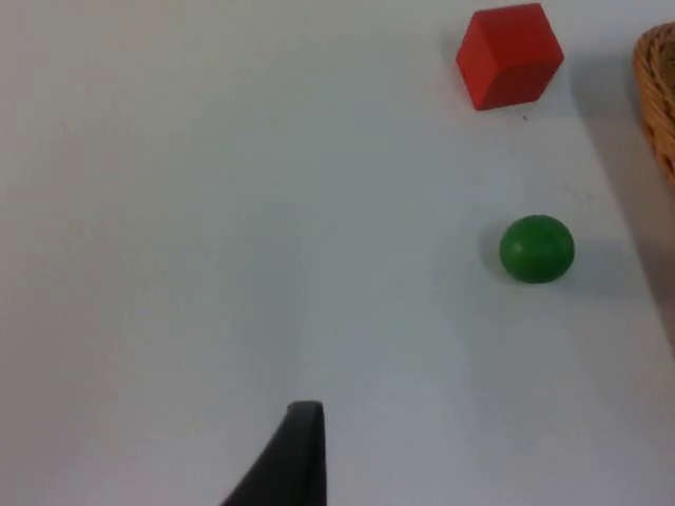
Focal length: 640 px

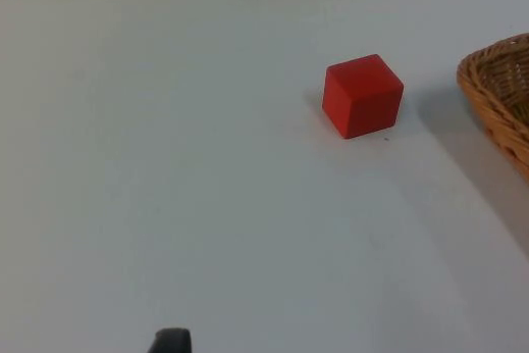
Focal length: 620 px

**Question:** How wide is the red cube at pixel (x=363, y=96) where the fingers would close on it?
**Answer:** 2.9 inches

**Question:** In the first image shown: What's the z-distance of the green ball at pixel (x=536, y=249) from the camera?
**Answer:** 15.2 inches

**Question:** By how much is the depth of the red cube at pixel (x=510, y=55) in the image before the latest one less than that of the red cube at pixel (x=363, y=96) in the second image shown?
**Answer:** 3.9 inches

